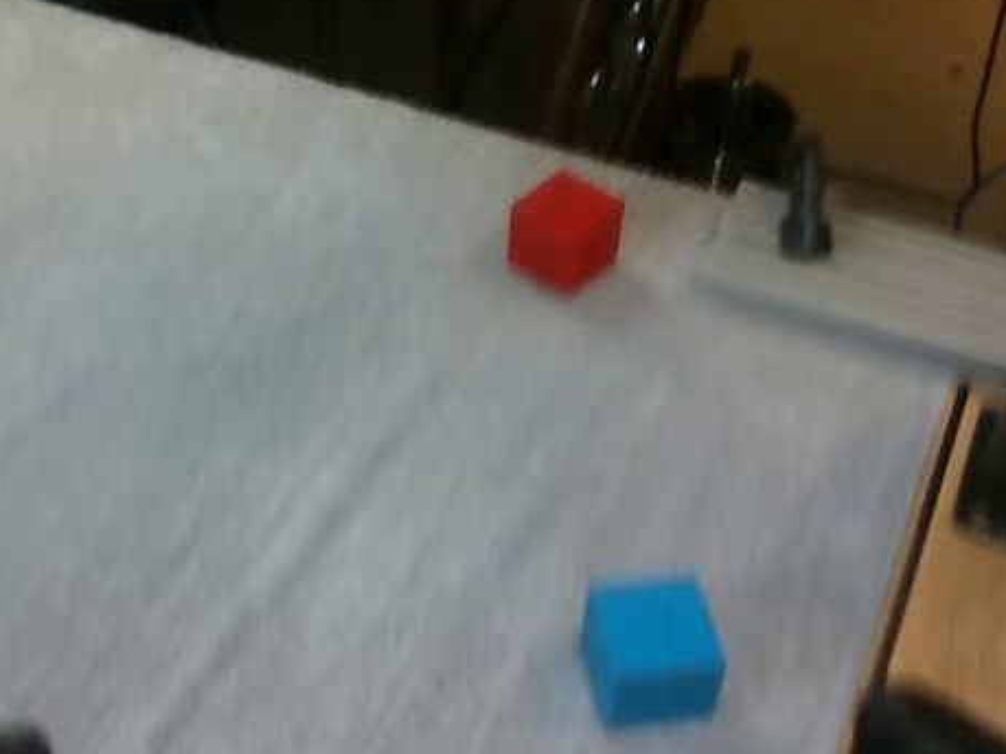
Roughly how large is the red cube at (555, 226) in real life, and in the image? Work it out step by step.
Actual span ≈ 5.3 cm
Edge pixels: (510, 204), (616, 257)
Span in pixels = √((616 - 510)² + (257 - 204)²) = 119 px
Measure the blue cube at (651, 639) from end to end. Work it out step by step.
Actual span ≈ 4.7 cm
Edge pixels: (646, 579), (659, 721)
Span in pixels = √((659 - 646)² + (721 - 579)²) = 143 px
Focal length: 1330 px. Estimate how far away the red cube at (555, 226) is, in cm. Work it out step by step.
Distance = focal length · actual span / span in pixels = 1330 · 5.3 / 119 = 59.2 cm
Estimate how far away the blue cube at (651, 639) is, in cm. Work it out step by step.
Distance = focal length · actual span / span in pixels = 1330 · 4.7 / 143 = 43.7 cm
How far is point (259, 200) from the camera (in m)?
0.590
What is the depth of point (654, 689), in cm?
42.9
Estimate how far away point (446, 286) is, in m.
0.560
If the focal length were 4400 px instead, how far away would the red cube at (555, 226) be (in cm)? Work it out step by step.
Distance = focal length · actual span / span in pixels = 4400 · 5.3 / 119 = 196.0 cm
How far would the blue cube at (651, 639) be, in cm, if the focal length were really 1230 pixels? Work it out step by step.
Distance = focal length · actual span / span in pixels = 1230 · 4.7 / 143 = 40.4 cm
